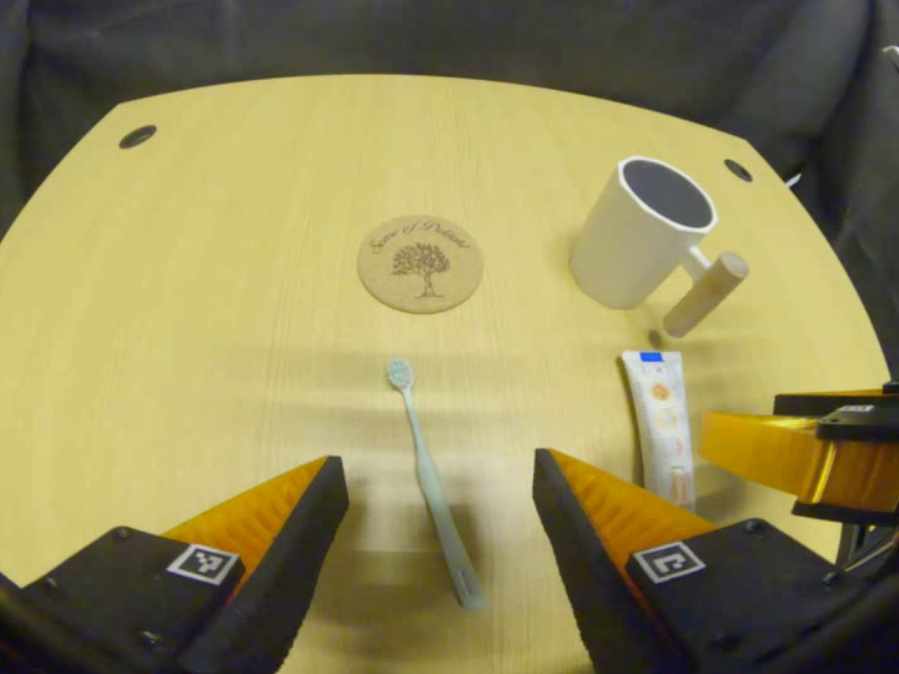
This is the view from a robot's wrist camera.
- front-most of the cup at <649, 221>, the round cork coaster at <422, 261>: the cup
- the round cork coaster at <422, 261> width across: 9.2 cm
- camera depth of the toothbrush at <400, 373>: 23.8 cm
